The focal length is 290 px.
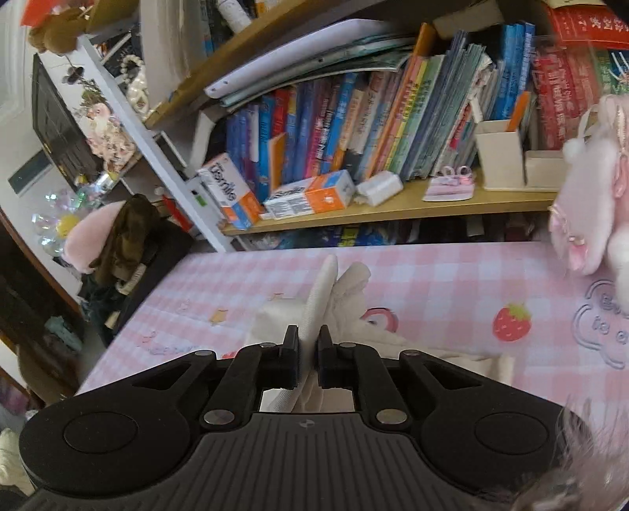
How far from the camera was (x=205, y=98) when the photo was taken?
1.632 ft

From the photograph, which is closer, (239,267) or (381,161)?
(381,161)

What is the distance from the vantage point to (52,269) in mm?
1809

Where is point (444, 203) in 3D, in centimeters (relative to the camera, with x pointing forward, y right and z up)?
(31.8, 16.8, 6.9)

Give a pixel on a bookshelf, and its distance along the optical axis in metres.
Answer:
(393, 204), 0.370 metres

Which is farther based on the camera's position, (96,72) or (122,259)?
(122,259)

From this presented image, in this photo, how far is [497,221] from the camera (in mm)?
295

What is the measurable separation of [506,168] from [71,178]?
257.3 cm

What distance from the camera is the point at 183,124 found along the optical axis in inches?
21.66

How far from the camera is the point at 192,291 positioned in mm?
564

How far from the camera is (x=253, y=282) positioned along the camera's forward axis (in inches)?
18.57

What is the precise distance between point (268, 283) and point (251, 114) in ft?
0.921

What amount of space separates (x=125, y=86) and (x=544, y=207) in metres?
0.710

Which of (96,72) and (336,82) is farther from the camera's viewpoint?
(96,72)

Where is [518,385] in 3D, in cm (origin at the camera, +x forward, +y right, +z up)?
(16.6, 16.6, -9.6)

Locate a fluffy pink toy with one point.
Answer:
(590, 197)

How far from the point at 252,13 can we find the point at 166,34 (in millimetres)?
121

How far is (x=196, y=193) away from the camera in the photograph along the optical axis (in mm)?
573

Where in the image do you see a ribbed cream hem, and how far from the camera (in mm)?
(324, 291), 153 mm

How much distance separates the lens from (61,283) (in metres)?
1.871
